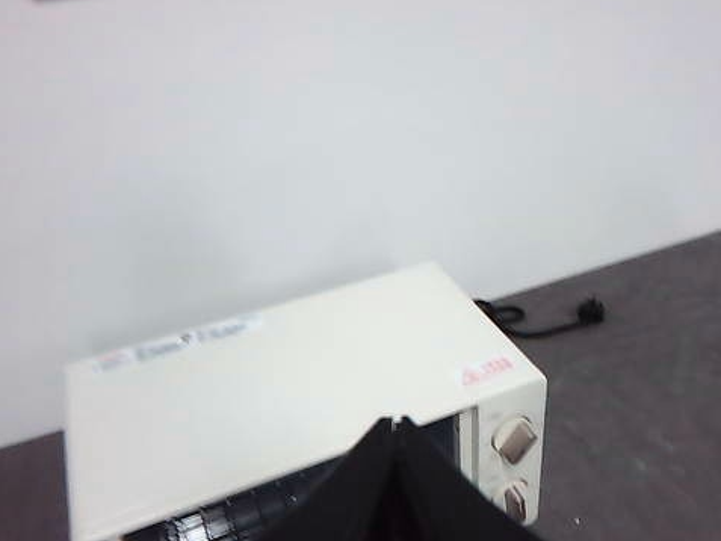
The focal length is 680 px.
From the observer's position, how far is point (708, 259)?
3.393ft

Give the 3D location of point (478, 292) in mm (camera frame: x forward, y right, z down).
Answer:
(992, 172, 32)

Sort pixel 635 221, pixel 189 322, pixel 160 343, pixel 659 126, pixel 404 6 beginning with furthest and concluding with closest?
pixel 635 221 > pixel 659 126 > pixel 189 322 > pixel 404 6 > pixel 160 343

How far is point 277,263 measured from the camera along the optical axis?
2.812ft

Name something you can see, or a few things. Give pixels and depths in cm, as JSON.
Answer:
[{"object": "small red label", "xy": [484, 377], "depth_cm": 53.7}, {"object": "white sticker", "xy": [179, 348], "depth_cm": 61.6}]

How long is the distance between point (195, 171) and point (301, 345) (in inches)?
10.73

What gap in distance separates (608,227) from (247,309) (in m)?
0.546

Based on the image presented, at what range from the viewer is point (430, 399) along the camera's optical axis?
0.524 m

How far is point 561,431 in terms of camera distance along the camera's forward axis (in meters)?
0.764

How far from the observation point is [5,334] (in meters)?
0.783

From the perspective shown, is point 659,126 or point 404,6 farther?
point 659,126

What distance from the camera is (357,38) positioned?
759 mm

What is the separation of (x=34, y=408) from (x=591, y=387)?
2.204 feet

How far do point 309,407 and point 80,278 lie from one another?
0.382 metres

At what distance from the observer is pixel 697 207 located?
1.062m

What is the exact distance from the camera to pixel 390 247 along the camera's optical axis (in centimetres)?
90.3

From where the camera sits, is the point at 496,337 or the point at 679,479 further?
the point at 679,479

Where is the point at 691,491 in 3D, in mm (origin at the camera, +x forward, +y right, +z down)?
(672, 334, 224)
